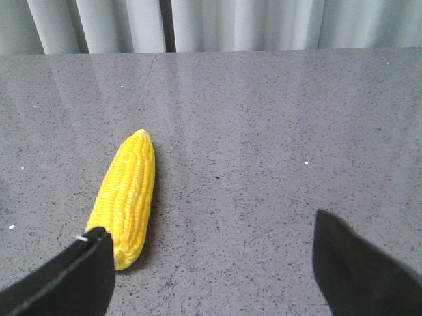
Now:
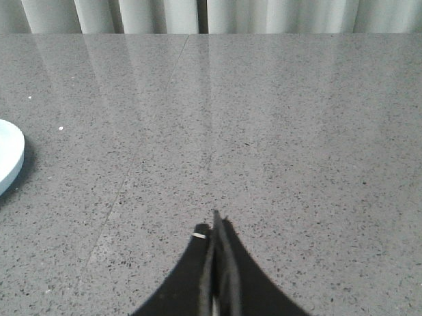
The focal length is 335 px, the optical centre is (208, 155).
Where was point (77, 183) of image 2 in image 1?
[41, 232]
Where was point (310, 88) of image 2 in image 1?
[278, 112]
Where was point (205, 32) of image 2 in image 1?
[173, 50]
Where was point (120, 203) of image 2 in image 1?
hidden
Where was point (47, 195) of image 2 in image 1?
[9, 248]
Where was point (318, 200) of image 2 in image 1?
[289, 239]
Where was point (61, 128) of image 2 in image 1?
[23, 167]
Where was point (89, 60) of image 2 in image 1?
[52, 85]
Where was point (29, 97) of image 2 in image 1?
out of view
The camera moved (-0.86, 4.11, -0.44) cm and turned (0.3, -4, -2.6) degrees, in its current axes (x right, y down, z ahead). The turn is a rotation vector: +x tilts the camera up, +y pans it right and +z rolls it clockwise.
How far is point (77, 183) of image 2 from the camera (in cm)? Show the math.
Match in image 1: (41, 232)
Lens distortion: small
Without the rotation = (41, 232) rotated by (-0.3, 4, 2.6) degrees = (66, 224)
Disparity in y = 224 − 183 = 41 px
Pixels from centre = 224 − 155 = 69 px
Depth = (focal length × move down − pixels from centre × move ahead) ÷ disparity = (335 × 4.11 − 69 × (-0.44)) ÷ 41 = (1376.85 − (-30.36)) ÷ 41 = 1407.21 ÷ 41 = 34.3 cm
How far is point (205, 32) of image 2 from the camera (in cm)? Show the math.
Match in image 1: (173, 50)
Lens distortion: small
Without the rotation = (173, 50) rotated by (-0.3, 4, 2.6) degrees = (201, 51)
Disparity in y = 51 − 32 = 19 px
Pixels from centre = 51 − 155 = -104 px
Depth = (focal length × move down − pixels from centre × move ahead) ÷ disparity = (335 × 4.11 − (-104) × (-0.44)) ÷ 19 = (1376.85 − 45.76) ÷ 19 = 1331.09 ÷ 19 = 70.1 cm
